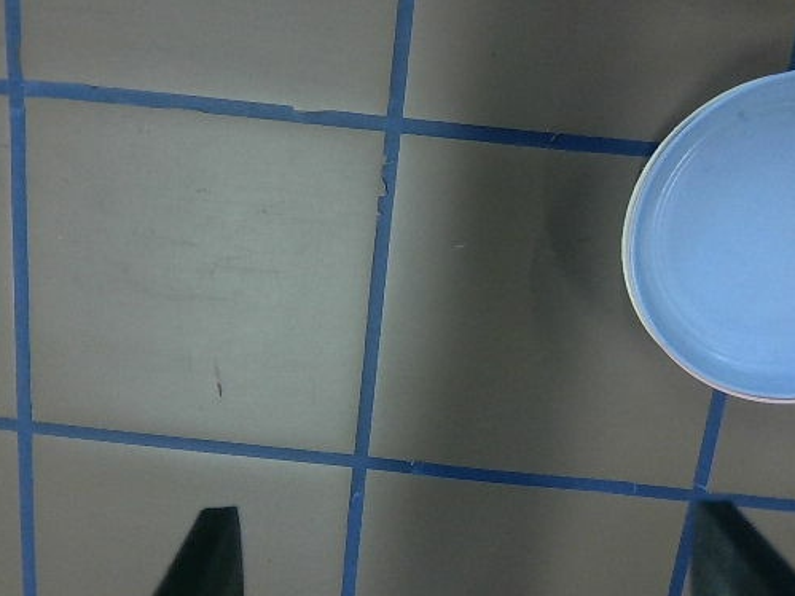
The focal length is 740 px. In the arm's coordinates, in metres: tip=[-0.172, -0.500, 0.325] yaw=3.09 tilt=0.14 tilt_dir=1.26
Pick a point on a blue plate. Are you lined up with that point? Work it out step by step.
Blue plate: pixel (767, 231)
Spot straight below the gripper: (441, 220)
Gap right in the picture ≈ 0.210 m
Gap up in the picture ≈ -0.007 m
Picture right, in the arm's axes = (cos(yaw), sin(yaw)) = (cos(3.09), sin(3.09)) = (-0.999, 0.052)
Picture up, in the arm's axes = (-sin(yaw), cos(yaw)) = (-0.052, -0.999)
Move = gap right × picture right + gap up × picture up = 0.210 × (-0.999, 0.052) + (-0.007) × (-0.052, -0.999) = (-0.209, 0.018) m
Goal = tip + move = (-0.172, -0.500) + (-0.209, 0.018) = (-0.381, -0.482) m
Length of the move = √((-0.209)² + 0.018²) = 0.210 m
Lined up (within 0.02 m)? 0.210 ≥ 0.02, so no
